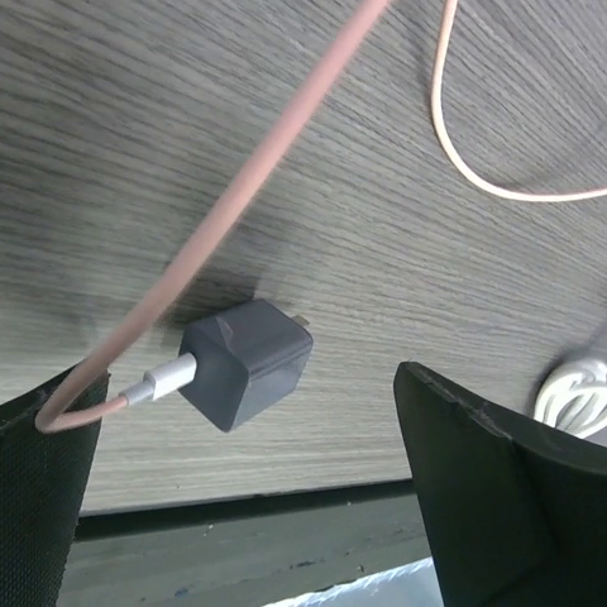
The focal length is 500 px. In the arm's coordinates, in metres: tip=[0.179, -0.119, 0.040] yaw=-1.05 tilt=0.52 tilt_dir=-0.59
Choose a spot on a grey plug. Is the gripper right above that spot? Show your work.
Grey plug: pixel (249, 350)
Spot straight below the gripper: (255, 367)
Gap right in the picture ≈ 0.000 m
Gap up in the picture ≈ 0.004 m
Picture right, in the arm's axes = (cos(yaw), sin(yaw)) = (cos(-1.05), sin(-1.05)) = (0.498, -0.867)
Picture up, in the arm's axes = (-sin(yaw), cos(yaw)) = (0.867, 0.498)
Move = gap right · picture right + gap up · picture up = 0.000 · (0.498, -0.867) + 0.004 · (0.867, 0.498) = (0.003, 0.002) m
Target = tip + move = (0.179, -0.119) + (0.003, 0.002) = (0.182, -0.117) m
Distance to move = √(0.003² + 0.002²) = 0.004 m
Lined up (within 0.02 m)? 0.004 < 0.02, so yes
